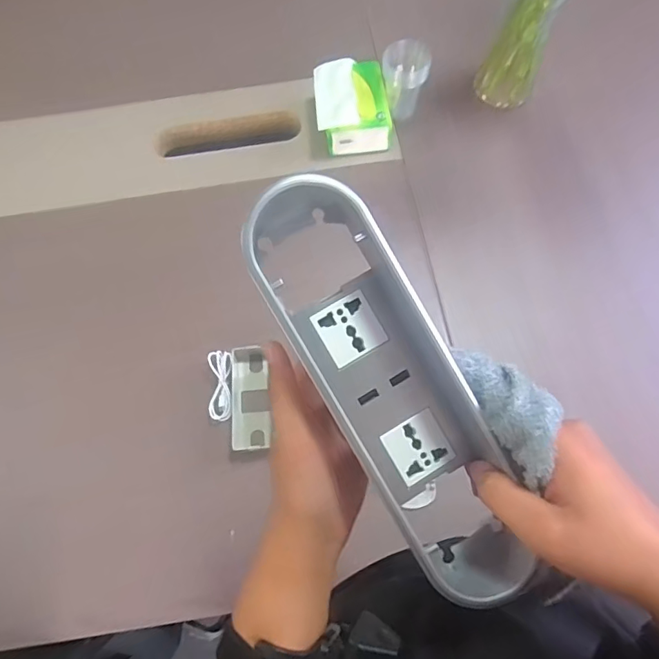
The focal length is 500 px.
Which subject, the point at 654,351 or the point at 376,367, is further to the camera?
the point at 654,351

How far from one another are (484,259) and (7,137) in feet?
3.181

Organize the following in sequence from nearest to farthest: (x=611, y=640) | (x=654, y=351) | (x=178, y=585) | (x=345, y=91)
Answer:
(x=611, y=640) → (x=178, y=585) → (x=654, y=351) → (x=345, y=91)

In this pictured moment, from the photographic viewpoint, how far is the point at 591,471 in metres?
0.262

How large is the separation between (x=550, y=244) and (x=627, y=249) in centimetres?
12.2

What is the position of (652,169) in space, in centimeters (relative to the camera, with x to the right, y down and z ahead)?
(53.2, -26.3, 82.9)

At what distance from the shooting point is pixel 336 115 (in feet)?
2.624

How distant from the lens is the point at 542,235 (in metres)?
0.770

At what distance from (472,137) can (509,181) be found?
0.108 m

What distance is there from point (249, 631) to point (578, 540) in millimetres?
186

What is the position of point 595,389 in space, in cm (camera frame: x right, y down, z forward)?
(35.0, 7.9, 66.1)

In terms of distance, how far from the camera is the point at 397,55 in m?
0.800

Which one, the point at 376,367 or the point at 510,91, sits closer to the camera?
the point at 376,367

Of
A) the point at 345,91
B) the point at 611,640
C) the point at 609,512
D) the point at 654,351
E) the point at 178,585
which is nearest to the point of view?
the point at 609,512

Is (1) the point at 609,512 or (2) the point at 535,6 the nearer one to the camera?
(1) the point at 609,512

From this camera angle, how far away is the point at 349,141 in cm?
81.8

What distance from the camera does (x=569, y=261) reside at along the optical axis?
0.758 m

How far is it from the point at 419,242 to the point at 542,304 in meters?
0.200

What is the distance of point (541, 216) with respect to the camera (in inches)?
30.99

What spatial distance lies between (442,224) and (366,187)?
0.139m

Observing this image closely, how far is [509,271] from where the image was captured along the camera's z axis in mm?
746

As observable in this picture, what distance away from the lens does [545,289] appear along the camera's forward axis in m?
0.727

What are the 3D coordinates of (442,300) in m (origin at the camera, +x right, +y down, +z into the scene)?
(0.164, -0.042, 0.734)
